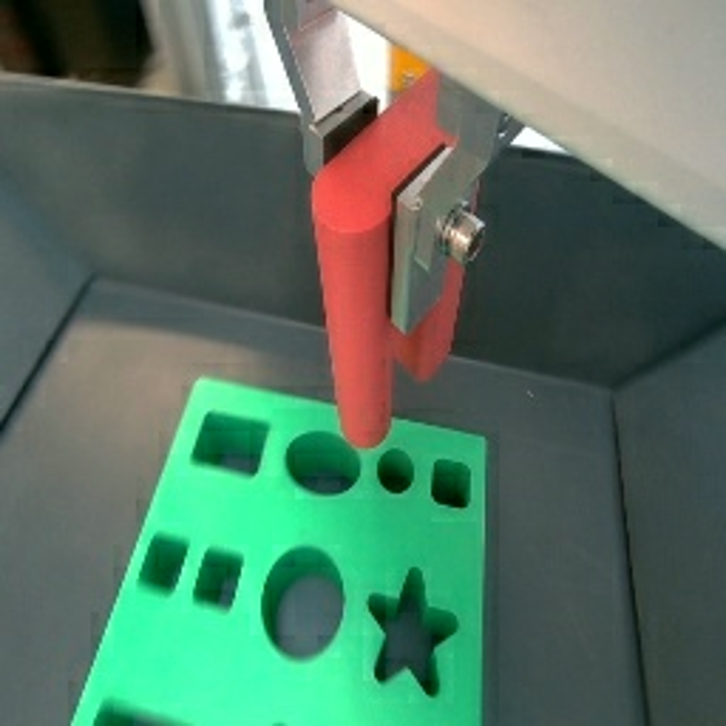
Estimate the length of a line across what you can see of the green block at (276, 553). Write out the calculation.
Physical span ≈ 23.0 cm
Endpoints: (134, 553), (483, 553)
Apparent span = 483 - 134 = 349 px
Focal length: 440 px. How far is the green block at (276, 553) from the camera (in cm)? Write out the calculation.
Distance = focal length · physical span / apparent span = 440 · 23.0 / 349 = 29.0 cm
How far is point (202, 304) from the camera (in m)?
0.456
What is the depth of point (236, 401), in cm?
34.5
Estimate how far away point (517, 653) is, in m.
0.305
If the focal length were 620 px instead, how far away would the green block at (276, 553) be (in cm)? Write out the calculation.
Distance = focal length · physical span / apparent span = 620 · 23.0 / 349 = 40.9 cm
